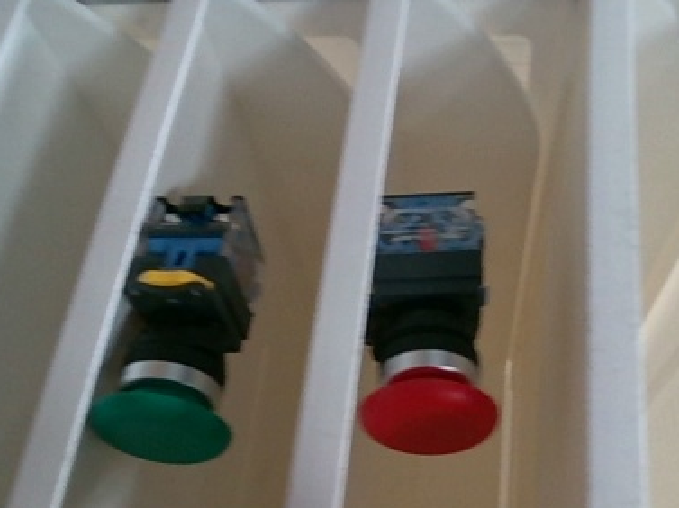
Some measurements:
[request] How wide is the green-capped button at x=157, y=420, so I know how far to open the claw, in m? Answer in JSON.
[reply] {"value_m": 0.035}
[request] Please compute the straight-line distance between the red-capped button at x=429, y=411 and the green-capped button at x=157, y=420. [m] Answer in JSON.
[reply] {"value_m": 0.072}
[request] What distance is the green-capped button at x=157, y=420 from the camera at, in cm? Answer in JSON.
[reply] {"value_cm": 18.4}
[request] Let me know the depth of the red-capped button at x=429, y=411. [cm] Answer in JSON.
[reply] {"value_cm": 18.3}
